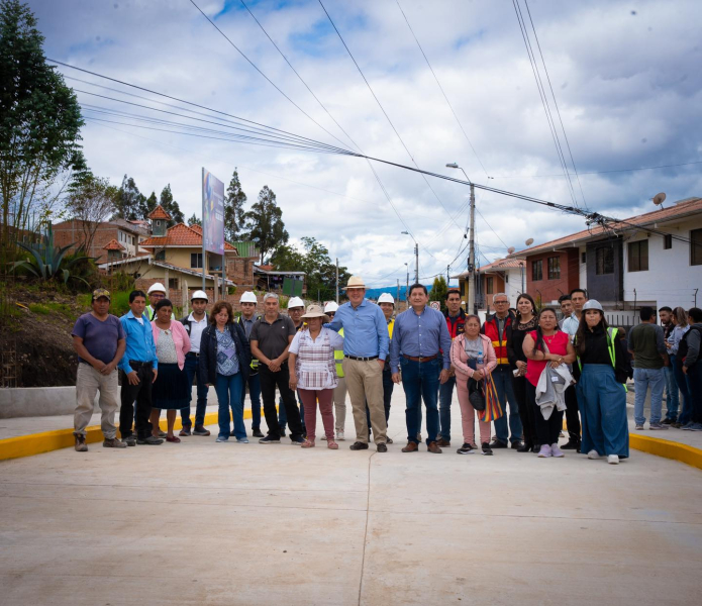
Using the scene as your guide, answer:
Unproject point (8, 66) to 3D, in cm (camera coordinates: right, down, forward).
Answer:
(-796, -551, 1591)

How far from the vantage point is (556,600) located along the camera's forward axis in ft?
11.8

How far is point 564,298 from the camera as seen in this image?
9953mm

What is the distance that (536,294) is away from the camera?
41.7 m

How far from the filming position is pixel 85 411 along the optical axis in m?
7.90

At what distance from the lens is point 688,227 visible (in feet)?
87.6

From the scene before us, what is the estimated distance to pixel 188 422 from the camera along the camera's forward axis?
33.2 ft

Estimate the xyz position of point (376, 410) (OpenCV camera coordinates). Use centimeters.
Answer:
(32, 136, 865)

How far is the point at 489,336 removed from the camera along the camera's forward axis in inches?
365

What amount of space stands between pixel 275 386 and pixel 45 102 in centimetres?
1123

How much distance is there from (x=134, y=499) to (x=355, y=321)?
12.7ft

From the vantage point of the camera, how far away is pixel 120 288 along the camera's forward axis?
709 inches

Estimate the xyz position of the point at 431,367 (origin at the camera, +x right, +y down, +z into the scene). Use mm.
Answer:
(1037, 823, 8781)

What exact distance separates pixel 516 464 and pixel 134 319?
4.98m

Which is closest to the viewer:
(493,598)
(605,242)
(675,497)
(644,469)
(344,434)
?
(493,598)

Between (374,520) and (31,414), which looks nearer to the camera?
(374,520)

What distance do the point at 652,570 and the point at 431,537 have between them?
4.46 ft

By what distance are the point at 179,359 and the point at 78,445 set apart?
1767mm

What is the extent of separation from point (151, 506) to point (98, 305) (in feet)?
11.7

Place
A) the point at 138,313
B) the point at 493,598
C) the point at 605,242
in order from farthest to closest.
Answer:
1. the point at 605,242
2. the point at 138,313
3. the point at 493,598

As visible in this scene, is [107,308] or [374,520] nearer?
[374,520]

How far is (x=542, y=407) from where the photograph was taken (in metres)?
8.30
